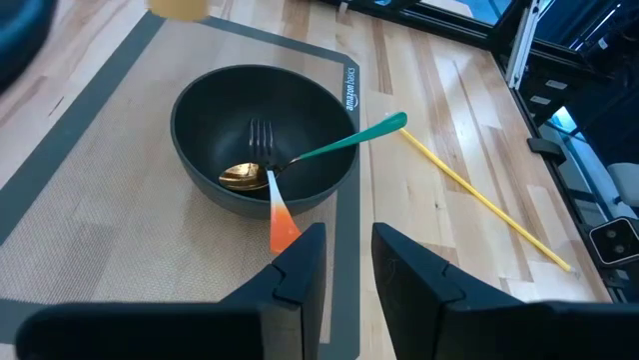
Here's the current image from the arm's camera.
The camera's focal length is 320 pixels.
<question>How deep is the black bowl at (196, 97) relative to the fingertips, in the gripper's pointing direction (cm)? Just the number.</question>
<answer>18.7</answer>
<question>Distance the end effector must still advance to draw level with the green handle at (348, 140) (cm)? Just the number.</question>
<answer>17.6</answer>
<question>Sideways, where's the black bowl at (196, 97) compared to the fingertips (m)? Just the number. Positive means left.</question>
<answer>0.118</answer>
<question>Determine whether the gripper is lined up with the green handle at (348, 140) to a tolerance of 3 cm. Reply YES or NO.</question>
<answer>YES</answer>
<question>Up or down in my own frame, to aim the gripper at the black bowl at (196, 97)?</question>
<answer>up</answer>
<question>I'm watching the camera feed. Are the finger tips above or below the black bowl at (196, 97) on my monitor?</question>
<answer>below</answer>
